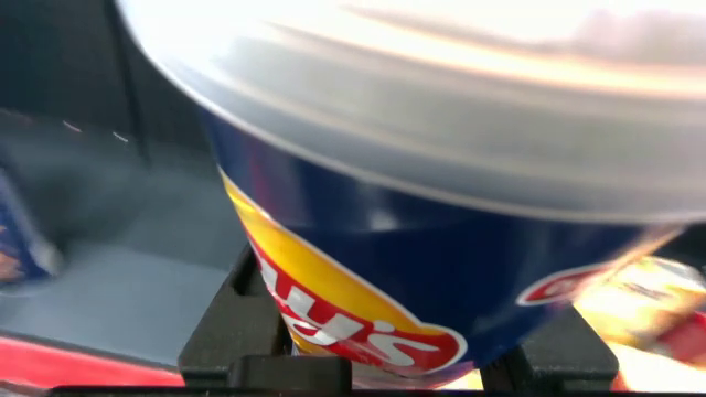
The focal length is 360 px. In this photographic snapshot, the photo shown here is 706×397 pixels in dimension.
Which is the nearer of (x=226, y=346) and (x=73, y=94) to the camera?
(x=226, y=346)

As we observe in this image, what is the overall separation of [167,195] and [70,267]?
141 millimetres

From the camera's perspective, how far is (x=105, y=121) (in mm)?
497

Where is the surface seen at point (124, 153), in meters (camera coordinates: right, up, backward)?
(-0.331, 0.065, -0.524)

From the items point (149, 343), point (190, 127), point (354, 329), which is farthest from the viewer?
point (190, 127)

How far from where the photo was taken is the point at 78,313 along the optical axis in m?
0.354

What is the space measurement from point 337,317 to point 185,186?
20.08 inches

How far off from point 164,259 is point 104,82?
0.248m

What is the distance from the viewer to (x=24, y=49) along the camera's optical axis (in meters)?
0.453

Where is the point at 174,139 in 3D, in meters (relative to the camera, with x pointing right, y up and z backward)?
(-0.241, 0.080, -0.493)

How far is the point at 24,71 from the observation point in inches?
18.61

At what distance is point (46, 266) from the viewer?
1.242 feet

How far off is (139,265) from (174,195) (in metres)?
0.119

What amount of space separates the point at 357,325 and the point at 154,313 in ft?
1.253

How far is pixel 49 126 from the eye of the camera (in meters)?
0.519

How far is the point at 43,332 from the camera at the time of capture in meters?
0.335

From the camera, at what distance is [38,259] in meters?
0.366

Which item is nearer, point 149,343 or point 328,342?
point 328,342

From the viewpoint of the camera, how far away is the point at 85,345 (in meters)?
0.333

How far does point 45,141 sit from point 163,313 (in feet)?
1.217

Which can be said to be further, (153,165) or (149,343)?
(153,165)

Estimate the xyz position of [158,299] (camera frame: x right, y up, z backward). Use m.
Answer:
(-0.205, -0.108, -0.382)

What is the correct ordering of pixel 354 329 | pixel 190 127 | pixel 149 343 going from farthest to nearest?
pixel 190 127
pixel 149 343
pixel 354 329
